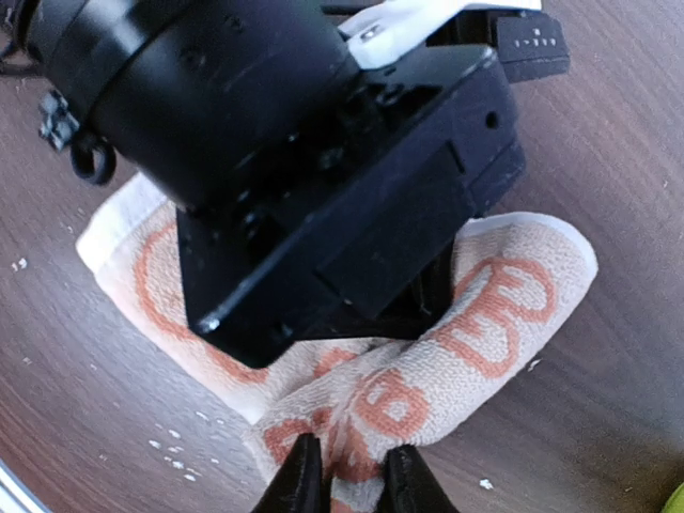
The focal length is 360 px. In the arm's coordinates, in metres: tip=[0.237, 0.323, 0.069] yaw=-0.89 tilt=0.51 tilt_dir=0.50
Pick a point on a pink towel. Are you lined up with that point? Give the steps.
Pink towel: pixel (371, 395)
Going straight down, the gripper lands at: (353, 448)
Error right in the picture ≈ 0.006 m
Error up in the picture ≈ 0.016 m
Picture right, in the arm's axes = (cos(yaw), sin(yaw)) = (cos(-0.89), sin(-0.89)) = (0.629, -0.777)
Picture up, in the arm's axes = (-sin(yaw), cos(yaw)) = (0.777, 0.629)
Move = error right · picture right + error up · picture up = 0.006 · (0.629, -0.777) + 0.016 · (0.777, 0.629) = (0.016, 0.005) m
Target = tip + move = (0.237, 0.323) + (0.016, 0.005) = (0.253, 0.328) m
Length of the move = √(0.016² + 0.005²) = 0.017 m
Lined up (within 0.02 m)? 0.017 < 0.02, so yes
